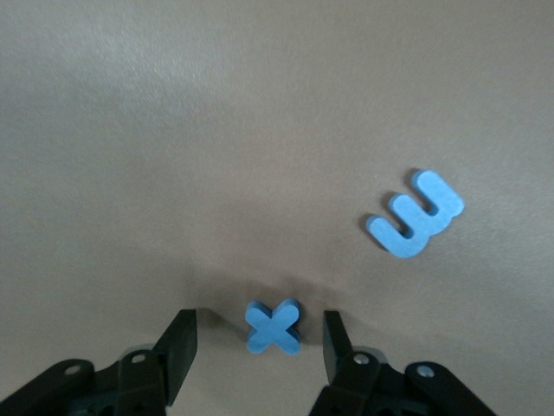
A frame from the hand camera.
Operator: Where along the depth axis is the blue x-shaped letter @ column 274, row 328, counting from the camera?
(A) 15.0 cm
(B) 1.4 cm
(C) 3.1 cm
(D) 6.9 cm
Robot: A
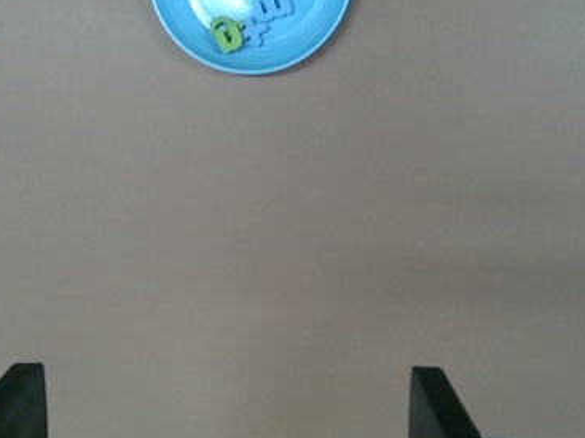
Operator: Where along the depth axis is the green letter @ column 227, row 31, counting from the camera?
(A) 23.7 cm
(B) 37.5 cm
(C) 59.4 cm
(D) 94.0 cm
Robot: C
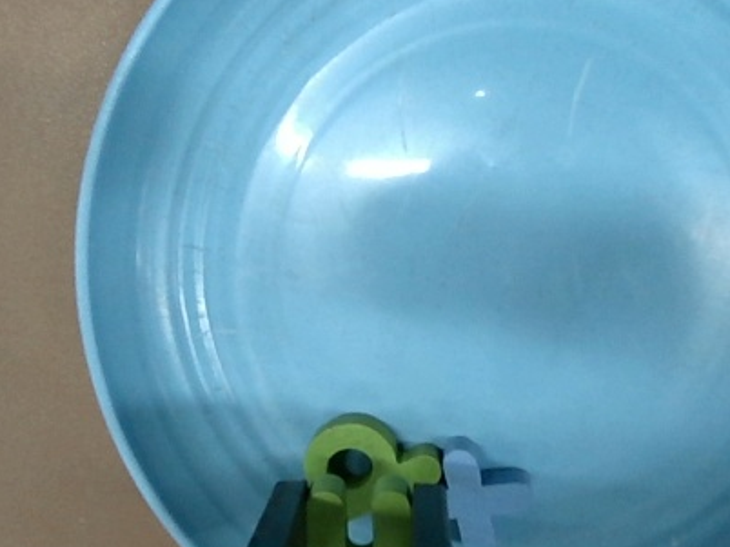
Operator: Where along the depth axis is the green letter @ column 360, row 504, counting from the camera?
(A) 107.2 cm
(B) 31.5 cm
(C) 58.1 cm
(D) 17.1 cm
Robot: D
